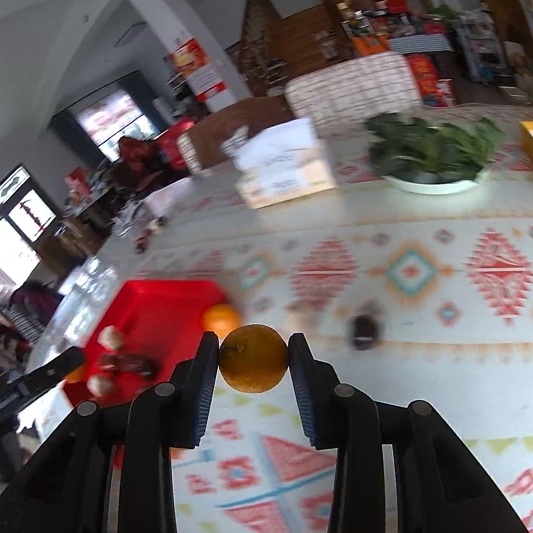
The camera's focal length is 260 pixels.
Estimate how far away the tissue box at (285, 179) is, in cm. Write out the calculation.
Physical span ≈ 5.8 cm
Opposite edges: (280, 162), (291, 199)
Span in pixels = √((291 − 280)² + (199 − 162)²) = 39 px
Distance = focal length × physical span ÷ span in pixels = 260 × 5.8 ÷ 39 = 38.7 cm
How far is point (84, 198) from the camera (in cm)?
368.9
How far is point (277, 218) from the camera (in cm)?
38.7
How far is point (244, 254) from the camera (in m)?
0.37
